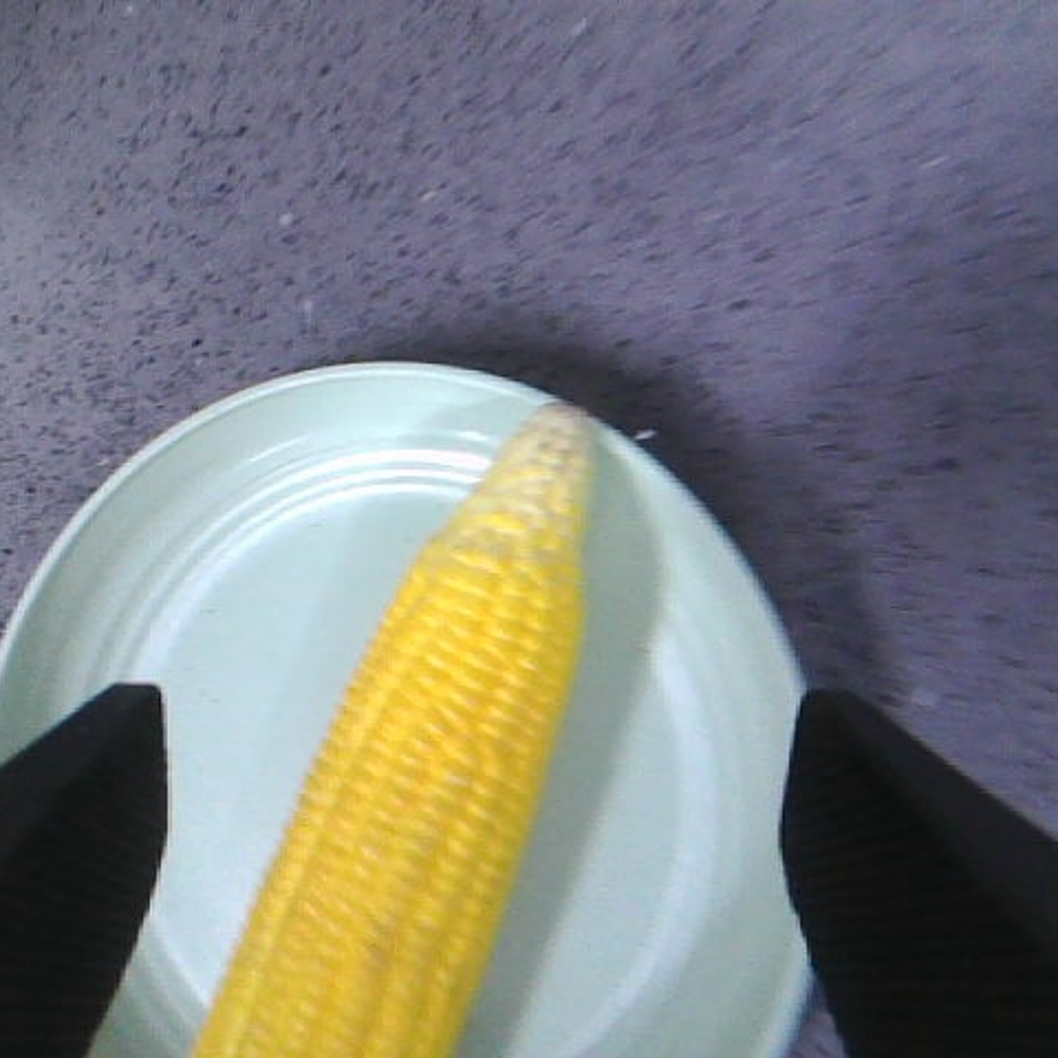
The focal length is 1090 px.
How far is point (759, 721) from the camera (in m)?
0.221
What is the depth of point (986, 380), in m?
0.237
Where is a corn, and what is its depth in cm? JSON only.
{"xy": [360, 959], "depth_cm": 20.7}
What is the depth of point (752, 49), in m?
0.262
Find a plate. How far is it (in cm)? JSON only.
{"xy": [228, 574], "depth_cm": 27.2}
